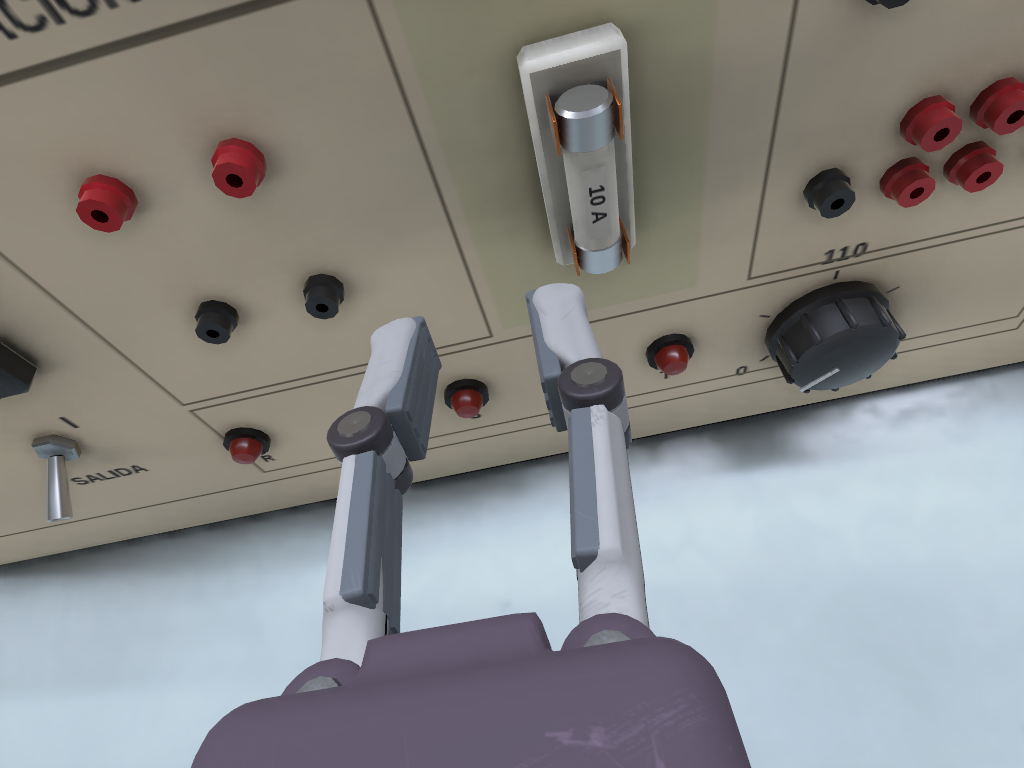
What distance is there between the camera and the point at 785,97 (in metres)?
0.161

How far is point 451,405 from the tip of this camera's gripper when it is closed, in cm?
12.3

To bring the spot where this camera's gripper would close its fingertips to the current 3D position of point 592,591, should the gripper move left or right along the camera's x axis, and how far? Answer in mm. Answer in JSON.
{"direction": "right", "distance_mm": 17}

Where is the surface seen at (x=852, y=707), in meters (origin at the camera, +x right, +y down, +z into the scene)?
(0.150, 0.143, 0.252)

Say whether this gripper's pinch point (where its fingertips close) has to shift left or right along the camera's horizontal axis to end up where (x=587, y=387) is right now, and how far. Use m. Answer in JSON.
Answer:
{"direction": "right", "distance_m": 0.020}

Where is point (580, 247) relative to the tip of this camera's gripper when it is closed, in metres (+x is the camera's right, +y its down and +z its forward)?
(0.027, -0.036, 0.037)

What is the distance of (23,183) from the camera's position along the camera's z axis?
0.515ft

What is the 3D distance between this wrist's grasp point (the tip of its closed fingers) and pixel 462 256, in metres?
0.076

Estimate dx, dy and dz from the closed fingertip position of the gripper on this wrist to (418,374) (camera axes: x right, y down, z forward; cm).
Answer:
(-1.3, 0.2, -0.5)

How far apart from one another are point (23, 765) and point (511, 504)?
0.968 ft

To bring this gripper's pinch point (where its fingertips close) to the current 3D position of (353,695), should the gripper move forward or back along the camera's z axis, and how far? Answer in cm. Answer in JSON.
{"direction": "back", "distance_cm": 7.2}

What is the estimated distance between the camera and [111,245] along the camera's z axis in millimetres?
176

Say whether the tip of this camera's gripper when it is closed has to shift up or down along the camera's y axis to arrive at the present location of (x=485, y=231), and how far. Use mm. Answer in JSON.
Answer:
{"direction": "up", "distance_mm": 46}

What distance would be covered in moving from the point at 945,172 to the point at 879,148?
0.028 metres

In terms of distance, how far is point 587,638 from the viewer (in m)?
0.065

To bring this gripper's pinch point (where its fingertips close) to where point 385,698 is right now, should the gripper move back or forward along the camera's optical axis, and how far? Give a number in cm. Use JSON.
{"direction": "back", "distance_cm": 7.3}

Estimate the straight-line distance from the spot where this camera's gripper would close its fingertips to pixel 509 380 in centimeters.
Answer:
12.2

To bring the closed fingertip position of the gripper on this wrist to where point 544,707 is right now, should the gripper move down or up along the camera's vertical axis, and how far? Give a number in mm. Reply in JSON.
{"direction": "down", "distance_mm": 34}

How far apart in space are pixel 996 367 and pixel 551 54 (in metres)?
0.292

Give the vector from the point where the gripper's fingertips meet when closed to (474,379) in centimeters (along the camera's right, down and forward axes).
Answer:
(-0.9, 0.2, 11.8)
